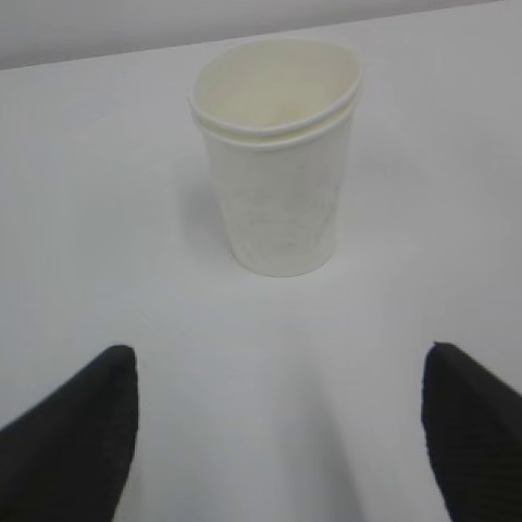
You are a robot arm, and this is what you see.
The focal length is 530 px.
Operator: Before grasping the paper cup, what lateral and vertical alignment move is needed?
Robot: Lining up the fingers on the paper cup means moving them 0.0 inches left and 1.3 inches up.
